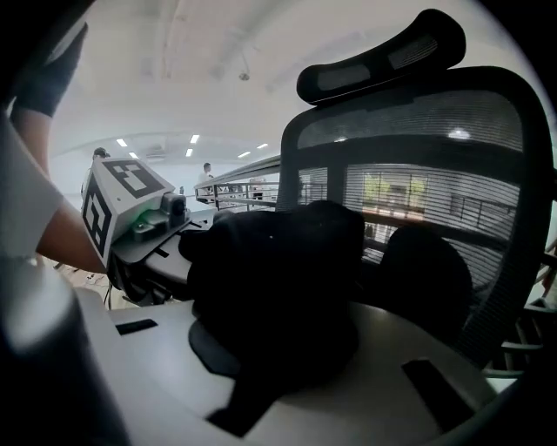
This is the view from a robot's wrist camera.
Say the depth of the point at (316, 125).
The camera is 26.0 cm from the point at (316, 125).

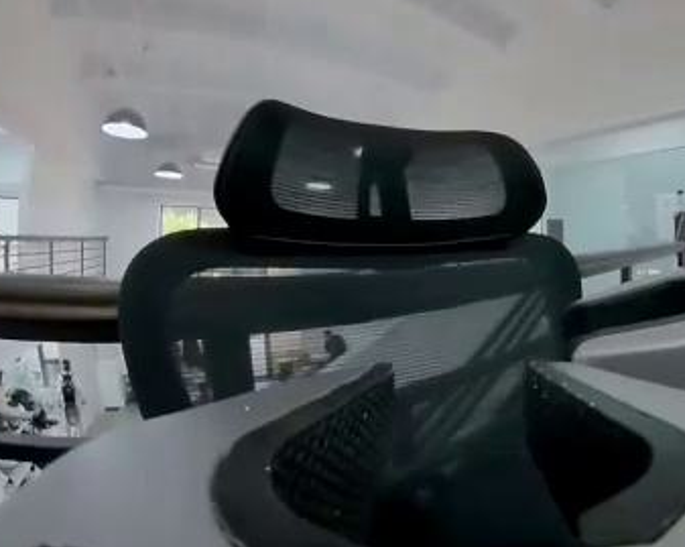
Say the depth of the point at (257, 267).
The camera is 30.5 cm from the point at (257, 267).

